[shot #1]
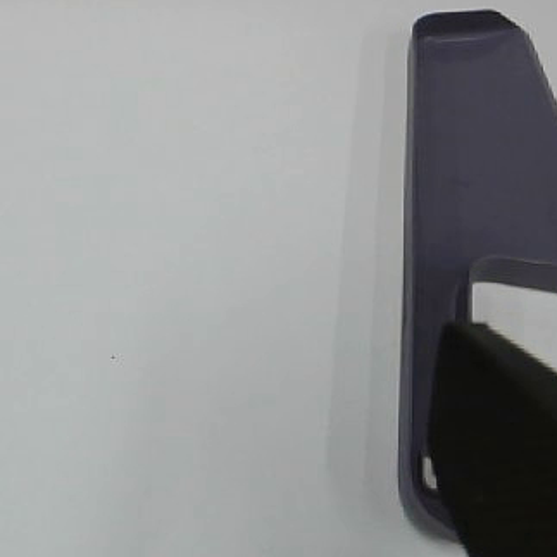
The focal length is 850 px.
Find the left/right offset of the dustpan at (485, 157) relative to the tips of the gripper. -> 20.3 centimeters right
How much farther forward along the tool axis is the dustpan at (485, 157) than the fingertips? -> around 38.6 centimeters
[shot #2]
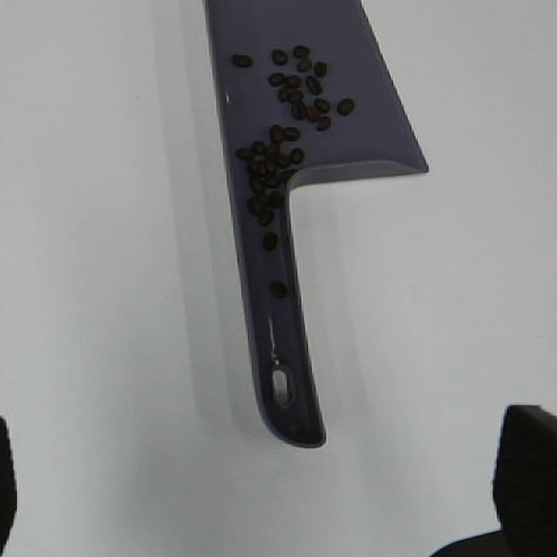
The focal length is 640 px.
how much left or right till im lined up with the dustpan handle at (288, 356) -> 2.3 centimeters right
